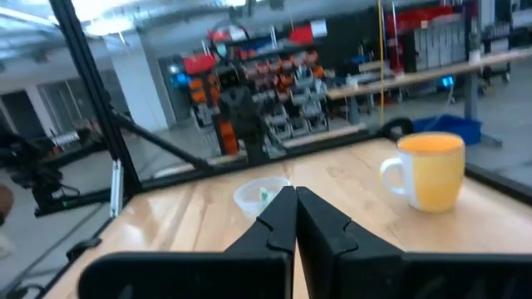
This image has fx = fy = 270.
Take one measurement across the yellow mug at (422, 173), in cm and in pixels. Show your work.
Real size ≈ 12.1 cm
Opposite edges: (422, 133), (422, 210)
Size in the image = 210 − 133 = 77 px
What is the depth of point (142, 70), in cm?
477.3
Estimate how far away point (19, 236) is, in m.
2.783
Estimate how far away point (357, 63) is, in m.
3.680
